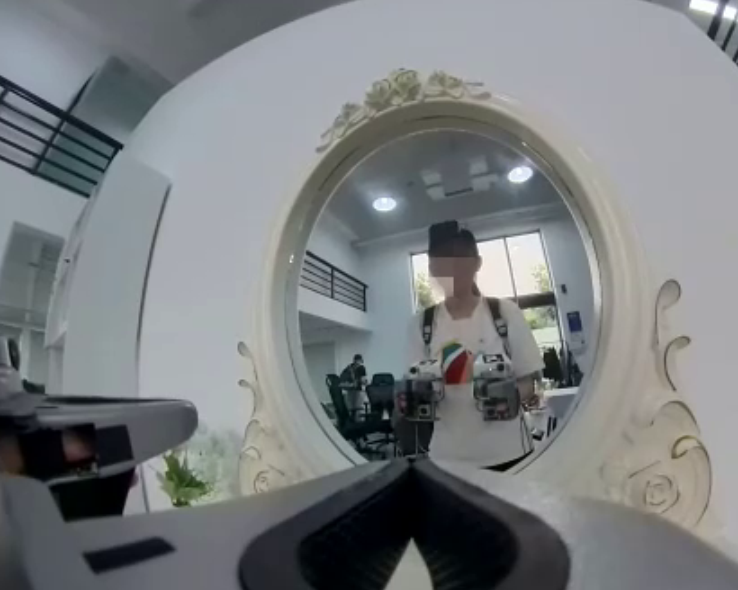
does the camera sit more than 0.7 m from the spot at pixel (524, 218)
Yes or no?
No
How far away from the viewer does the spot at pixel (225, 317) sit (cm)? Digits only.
47.7
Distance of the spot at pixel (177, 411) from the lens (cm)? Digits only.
15.9
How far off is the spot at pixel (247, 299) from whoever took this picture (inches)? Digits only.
18.1
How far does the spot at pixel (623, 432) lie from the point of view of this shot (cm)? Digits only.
17.6
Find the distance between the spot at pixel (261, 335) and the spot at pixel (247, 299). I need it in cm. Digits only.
8.0
